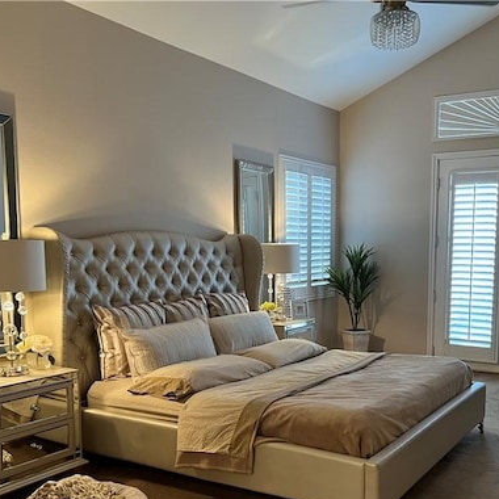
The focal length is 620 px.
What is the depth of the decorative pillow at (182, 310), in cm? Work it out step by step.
Opposite edges: (164, 311), (207, 308)
Real size ≈ 32.2 cm
Size in the image = √((207 - 164)² + (311 - 308)²) = 43 px
Distance from the camera = focal length · real size / size in the image = 620 · 32.2 / 43 = 464.3 cm
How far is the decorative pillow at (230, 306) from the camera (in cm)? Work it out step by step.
Opposite edges: (206, 305), (247, 300)
Real size ≈ 33.9 cm
Size in the image = √((247 - 206)² + (305 - 300)²) = 41 px
Distance from the camera = focal length · real size / size in the image = 620 · 33.9 / 41 = 512.6 cm
